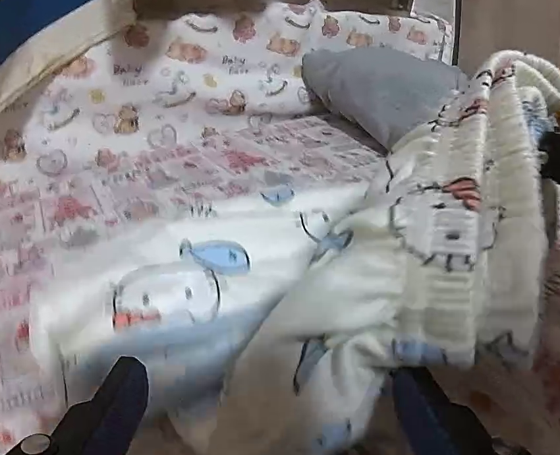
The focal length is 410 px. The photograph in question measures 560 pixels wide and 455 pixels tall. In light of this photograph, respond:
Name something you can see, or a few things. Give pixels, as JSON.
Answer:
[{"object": "pants", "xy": [269, 292]}]

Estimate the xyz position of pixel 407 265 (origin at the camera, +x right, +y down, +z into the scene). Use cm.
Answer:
(3.4, 1.0, 10.5)

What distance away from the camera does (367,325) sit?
10.5 centimetres

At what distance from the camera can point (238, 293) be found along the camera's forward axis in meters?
0.178

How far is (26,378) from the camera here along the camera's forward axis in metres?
0.165

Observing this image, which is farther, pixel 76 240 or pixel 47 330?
pixel 76 240

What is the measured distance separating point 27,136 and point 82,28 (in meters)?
0.129

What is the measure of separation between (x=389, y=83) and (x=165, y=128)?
10.16 inches

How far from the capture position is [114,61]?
376 millimetres

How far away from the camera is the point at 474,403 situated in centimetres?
15.7

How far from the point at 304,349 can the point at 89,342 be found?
0.305ft

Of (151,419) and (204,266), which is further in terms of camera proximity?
(204,266)

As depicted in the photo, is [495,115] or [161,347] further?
[161,347]

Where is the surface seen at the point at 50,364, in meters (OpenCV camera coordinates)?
(-0.091, 0.053, 0.135)

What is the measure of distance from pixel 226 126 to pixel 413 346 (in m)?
0.435

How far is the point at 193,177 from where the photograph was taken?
366mm

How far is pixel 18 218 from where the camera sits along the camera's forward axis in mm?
310

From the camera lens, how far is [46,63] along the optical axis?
328 millimetres
